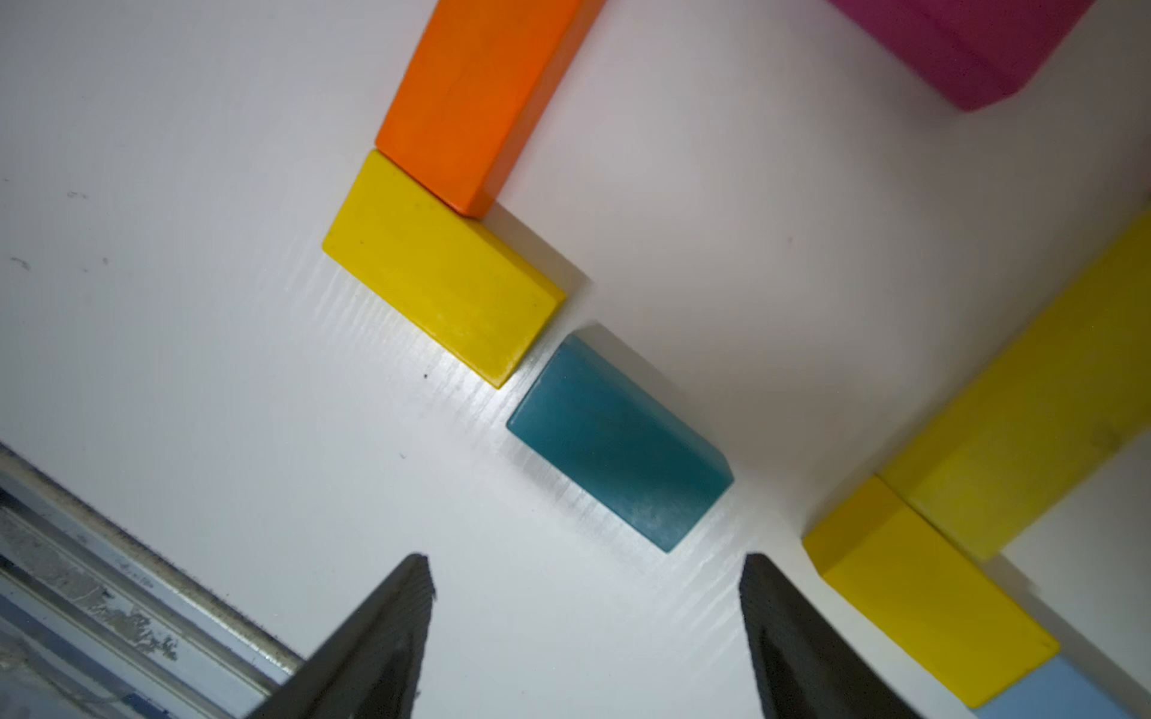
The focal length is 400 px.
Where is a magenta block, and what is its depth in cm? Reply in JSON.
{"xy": [977, 46], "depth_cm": 8.5}
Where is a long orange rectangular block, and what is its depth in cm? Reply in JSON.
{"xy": [493, 56], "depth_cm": 9.7}
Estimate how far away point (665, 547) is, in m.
0.12
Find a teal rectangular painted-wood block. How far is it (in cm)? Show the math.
Location: (585, 417)
Opposite edges: (537, 378), (704, 513)
Apparent size = sqrt((704 - 537)**2 + (513 - 378)**2) = 215 px
Physical size ~ 5.9 cm
Distance = focal length * physical size / apparent size = 400 * 5.9 / 215 = 11.0 cm
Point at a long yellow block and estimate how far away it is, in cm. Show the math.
Location: (425, 256)
Opposite edges: (348, 195), (533, 341)
Apparent size = sqrt((533 - 348)**2 + (341 - 195)**2) = 236 px
Physical size ~ 5.9 cm
Distance = focal length * physical size / apparent size = 400 * 5.9 / 236 = 10.0 cm
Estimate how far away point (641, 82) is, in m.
0.10
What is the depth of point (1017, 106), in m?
0.10
